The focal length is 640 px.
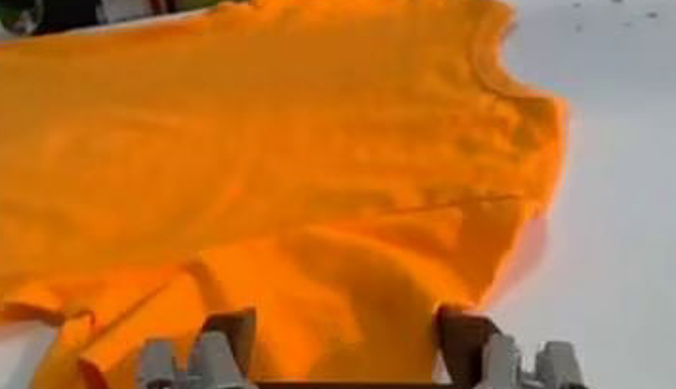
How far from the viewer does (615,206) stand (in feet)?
0.91

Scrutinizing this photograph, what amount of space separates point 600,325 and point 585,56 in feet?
0.77

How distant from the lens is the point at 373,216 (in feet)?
0.96

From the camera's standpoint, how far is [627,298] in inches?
9.16

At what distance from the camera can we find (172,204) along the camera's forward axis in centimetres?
34.0

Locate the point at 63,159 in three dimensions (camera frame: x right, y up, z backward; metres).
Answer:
(-0.179, 0.023, -0.405)

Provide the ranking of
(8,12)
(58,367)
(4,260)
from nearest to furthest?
(58,367), (4,260), (8,12)

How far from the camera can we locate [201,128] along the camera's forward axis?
0.41 m

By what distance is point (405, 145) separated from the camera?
1.149 feet

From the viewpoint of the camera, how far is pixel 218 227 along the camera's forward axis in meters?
0.32

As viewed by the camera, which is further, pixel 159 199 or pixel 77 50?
pixel 77 50

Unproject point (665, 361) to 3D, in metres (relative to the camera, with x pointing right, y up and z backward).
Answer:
(0.105, -0.054, -0.207)

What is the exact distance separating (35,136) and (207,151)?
0.491 ft

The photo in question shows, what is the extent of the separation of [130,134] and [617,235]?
30.5 centimetres

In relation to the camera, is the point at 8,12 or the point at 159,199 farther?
the point at 8,12

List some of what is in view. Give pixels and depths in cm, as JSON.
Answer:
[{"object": "sleeve cloth", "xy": [274, 290], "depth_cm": 26.0}]

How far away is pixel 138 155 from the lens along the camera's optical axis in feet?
1.28

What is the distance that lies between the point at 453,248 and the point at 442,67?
0.653 ft
